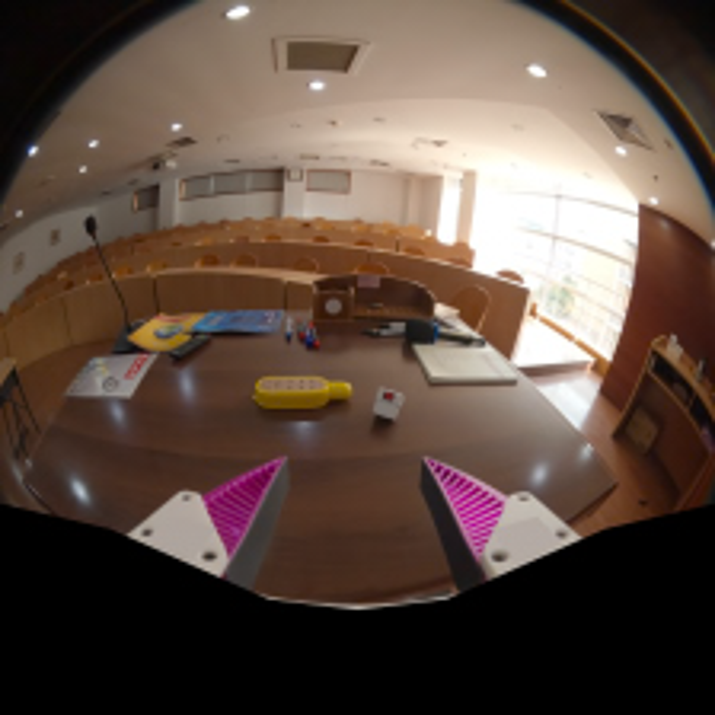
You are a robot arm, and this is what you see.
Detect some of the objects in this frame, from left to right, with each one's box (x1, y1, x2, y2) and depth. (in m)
black microphone: [83, 217, 144, 354]; 0.610 m
yellow book: [128, 313, 204, 351]; 0.713 m
blue booklet: [192, 310, 284, 332]; 0.832 m
wooden chair: [230, 252, 259, 268]; 3.138 m
yellow bottle: [252, 377, 351, 409]; 0.486 m
wooden chair: [294, 255, 319, 271]; 2.987 m
wooden desk organizer: [313, 275, 437, 322]; 0.856 m
small white box: [373, 386, 405, 421]; 0.483 m
white notebook: [412, 345, 517, 383]; 0.691 m
wooden chair: [447, 284, 492, 332]; 2.217 m

